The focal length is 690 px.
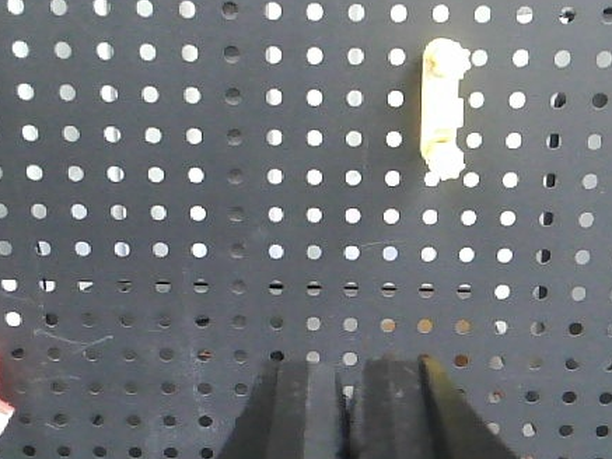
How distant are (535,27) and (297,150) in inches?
4.09

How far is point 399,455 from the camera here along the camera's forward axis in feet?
0.294

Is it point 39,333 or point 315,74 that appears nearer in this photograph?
point 315,74

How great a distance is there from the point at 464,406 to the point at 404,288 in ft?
0.640

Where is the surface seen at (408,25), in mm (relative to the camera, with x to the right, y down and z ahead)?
(39, -79, 264)

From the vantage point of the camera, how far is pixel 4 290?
11.99 inches

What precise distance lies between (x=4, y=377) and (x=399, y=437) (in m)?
0.268

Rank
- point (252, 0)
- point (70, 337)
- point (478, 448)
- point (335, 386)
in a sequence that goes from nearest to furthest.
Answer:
point (478, 448) < point (335, 386) < point (252, 0) < point (70, 337)

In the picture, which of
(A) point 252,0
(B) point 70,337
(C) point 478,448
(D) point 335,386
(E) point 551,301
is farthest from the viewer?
(B) point 70,337

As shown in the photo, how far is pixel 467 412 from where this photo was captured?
9.5 cm

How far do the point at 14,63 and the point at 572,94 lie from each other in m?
0.218

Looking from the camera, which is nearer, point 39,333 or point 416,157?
point 416,157

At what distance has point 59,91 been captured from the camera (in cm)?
28.0

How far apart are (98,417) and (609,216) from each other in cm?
24.1

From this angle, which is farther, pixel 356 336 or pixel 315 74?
pixel 356 336

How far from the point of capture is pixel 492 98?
26.8 cm

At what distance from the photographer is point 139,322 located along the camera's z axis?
30.5cm

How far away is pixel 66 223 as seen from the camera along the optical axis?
295 millimetres

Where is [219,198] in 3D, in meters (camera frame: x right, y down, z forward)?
(-0.036, -0.013, 0.287)

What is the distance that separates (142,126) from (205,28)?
0.153 ft

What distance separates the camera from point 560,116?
0.268 meters

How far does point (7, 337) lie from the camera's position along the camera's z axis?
12.22 inches

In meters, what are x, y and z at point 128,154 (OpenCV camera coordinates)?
(-0.072, -0.030, 0.285)
